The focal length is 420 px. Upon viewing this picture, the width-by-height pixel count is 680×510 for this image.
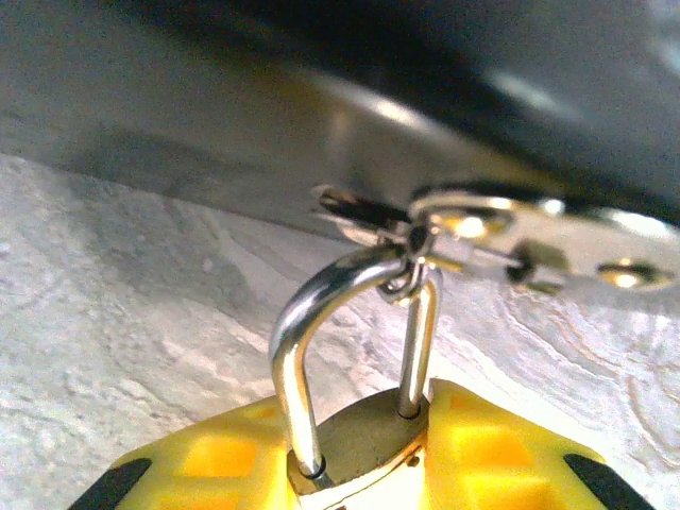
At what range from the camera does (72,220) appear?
8.3 cm

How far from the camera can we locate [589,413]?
14.5cm

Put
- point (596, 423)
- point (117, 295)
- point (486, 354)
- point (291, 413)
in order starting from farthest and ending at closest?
1. point (596, 423)
2. point (486, 354)
3. point (117, 295)
4. point (291, 413)

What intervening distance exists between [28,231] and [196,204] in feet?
0.10

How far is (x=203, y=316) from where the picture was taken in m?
0.09

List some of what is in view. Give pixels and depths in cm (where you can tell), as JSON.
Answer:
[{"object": "small brass-gold padlock", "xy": [356, 452], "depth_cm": 7.8}, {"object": "glossy metal latch plate", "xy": [510, 227]}]

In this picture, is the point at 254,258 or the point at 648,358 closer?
the point at 254,258

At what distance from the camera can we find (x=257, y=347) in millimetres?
99

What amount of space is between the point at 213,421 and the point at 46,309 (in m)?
0.04

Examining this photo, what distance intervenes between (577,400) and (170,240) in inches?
5.49

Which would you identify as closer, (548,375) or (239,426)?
(239,426)

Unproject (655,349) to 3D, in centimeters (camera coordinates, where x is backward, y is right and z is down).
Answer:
(-15.8, 11.9, 3.6)

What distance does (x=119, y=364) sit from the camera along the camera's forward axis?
8.7 cm

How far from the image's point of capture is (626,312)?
0.15 m

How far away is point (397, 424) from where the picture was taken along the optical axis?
0.08 meters

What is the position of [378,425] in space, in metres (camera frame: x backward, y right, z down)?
(-0.083, 0.007, 0.034)

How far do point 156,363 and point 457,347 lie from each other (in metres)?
0.08

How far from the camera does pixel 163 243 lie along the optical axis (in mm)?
90
